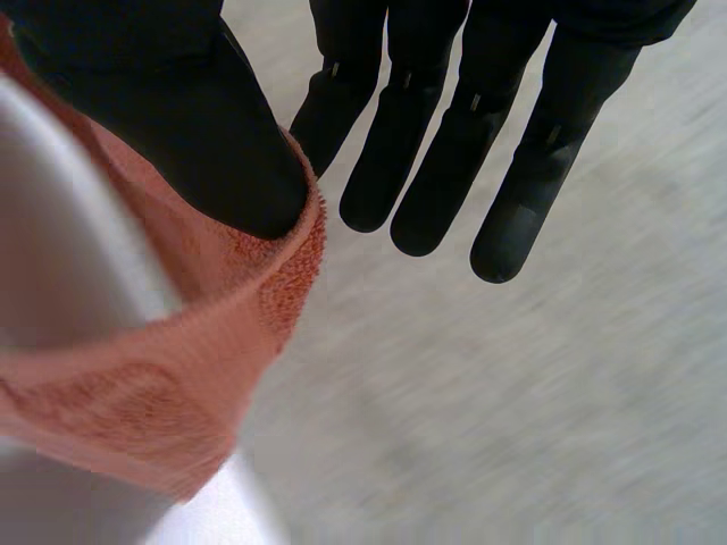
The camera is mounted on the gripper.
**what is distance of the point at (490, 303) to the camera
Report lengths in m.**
Approximately 0.50 m.

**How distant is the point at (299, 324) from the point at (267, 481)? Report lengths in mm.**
Approximately 177 mm.

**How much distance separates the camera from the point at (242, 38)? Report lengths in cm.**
Approximately 59 cm.

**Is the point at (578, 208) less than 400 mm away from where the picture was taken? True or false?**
False.

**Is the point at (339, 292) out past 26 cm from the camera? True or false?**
True.

